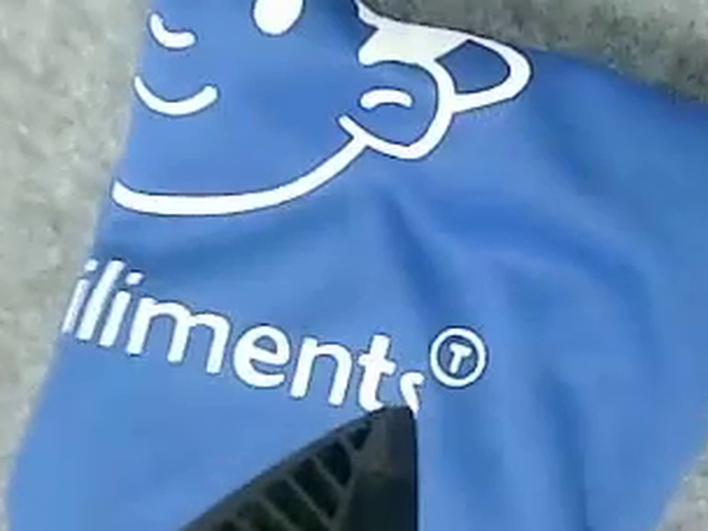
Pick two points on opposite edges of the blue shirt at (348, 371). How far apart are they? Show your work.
Physical span ≈ 14.0 cm
Edges: (85, 266), (667, 499)
Span in the image = √((667 − 85)² + (499 − 266)²) = 627 px
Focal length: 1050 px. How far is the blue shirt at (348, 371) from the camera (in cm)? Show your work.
Depth = focal length × physical span / span in the image = 1050 × 14.0 / 627 = 23.4 cm
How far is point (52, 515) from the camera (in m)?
0.250
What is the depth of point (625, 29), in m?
0.228
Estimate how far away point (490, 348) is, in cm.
22.3
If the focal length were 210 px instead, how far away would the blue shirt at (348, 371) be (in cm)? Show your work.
Depth = focal length × physical span / span in the image = 210 × 14.0 / 627 = 4.7 cm
